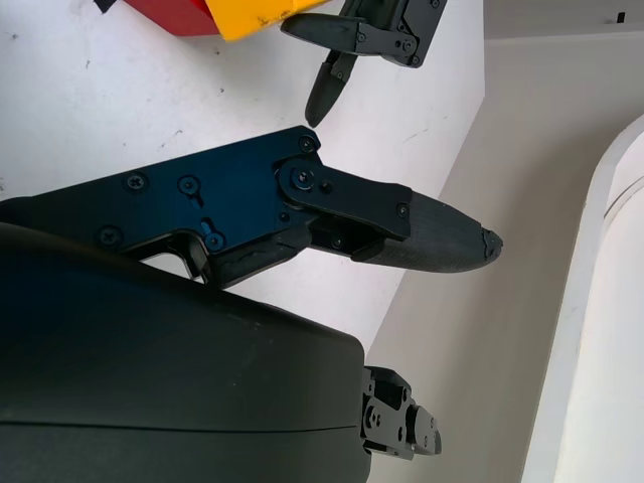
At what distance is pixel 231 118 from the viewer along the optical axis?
12.18 inches

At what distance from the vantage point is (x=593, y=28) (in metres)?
1.48

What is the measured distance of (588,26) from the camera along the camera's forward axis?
1496 mm

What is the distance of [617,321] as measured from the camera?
842mm

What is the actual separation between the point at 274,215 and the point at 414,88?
1.883 feet

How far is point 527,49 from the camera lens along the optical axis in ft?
4.95

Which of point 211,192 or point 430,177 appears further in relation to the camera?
point 430,177

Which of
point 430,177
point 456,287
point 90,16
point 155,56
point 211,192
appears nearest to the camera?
point 211,192

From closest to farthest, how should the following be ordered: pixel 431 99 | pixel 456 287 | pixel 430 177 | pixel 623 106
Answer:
pixel 431 99 → pixel 430 177 → pixel 456 287 → pixel 623 106

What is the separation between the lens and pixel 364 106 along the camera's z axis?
0.48m

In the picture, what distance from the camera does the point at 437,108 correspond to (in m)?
0.70

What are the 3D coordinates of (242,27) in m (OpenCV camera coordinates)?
(-0.047, -0.115, 0.210)

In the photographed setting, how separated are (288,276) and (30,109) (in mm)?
289

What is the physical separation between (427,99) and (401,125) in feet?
0.33

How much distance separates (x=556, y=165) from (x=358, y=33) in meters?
1.12

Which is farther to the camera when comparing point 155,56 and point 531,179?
point 531,179

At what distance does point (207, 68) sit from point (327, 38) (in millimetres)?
96

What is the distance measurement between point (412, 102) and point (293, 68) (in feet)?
0.98

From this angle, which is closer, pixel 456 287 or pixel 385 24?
pixel 385 24

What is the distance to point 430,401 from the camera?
0.88 metres

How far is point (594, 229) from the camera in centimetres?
74.3

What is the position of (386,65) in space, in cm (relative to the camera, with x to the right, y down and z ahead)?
(7.3, -22.7, 50.8)

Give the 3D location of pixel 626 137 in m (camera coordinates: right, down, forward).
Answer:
(0.667, -0.237, 0.883)
